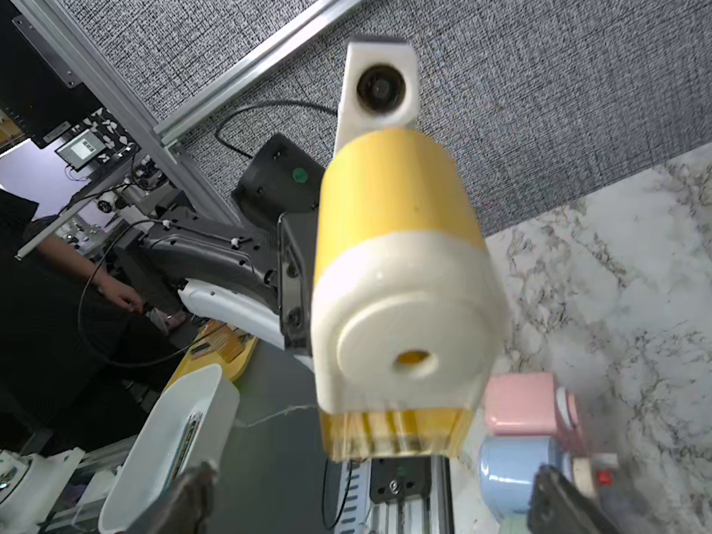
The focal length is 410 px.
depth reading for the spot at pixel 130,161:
81.5 centimeters.
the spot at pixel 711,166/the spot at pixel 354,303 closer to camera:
The spot at pixel 354,303.
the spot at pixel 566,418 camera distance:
33.8 centimeters.
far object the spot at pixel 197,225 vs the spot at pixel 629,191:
The spot at pixel 629,191.
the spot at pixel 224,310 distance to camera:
41.8 centimeters.
